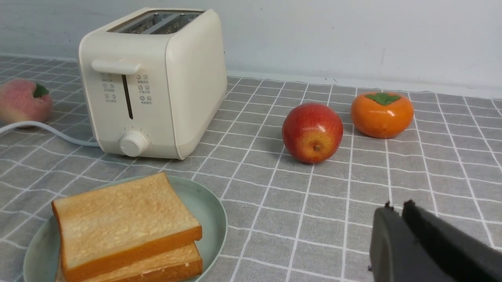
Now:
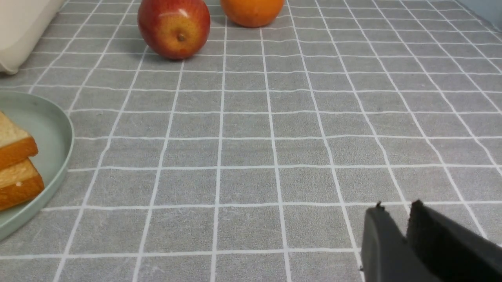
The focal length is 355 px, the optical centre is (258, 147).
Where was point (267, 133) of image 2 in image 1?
hidden
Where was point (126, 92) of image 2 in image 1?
[265, 188]
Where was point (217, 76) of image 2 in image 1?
[342, 183]
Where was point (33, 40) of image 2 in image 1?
[201, 135]
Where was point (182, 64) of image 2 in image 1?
[313, 167]
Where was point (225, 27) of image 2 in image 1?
[352, 135]
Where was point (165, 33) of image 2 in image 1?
[304, 144]
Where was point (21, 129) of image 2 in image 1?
[193, 218]
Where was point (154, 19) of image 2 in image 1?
[297, 132]
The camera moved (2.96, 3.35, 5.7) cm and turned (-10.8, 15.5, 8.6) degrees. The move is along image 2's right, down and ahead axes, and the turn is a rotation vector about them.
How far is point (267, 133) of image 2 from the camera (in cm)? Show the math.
In image 1: hidden, so can't triangulate
Estimated depth ≈ 33.1 cm
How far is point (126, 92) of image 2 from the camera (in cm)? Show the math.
In image 1: (265, 188)
Lens distortion: small
With the camera's turn undone = (265, 188) rotated by (10.8, -15.5, -8.6) degrees = (168, 127)
Shift in x = 168 − 126 = 42 px
Pixels from centre = 168 − 258 = -90 px
Depth = (focal length × move right − pixels from centre × move ahead) ÷ shift = (355 × 2.96 − (-90) × 5.7) ÷ 42 = (1050.8 − (-513)) ÷ 42 = 1563.8 ÷ 42 = 37.2 cm
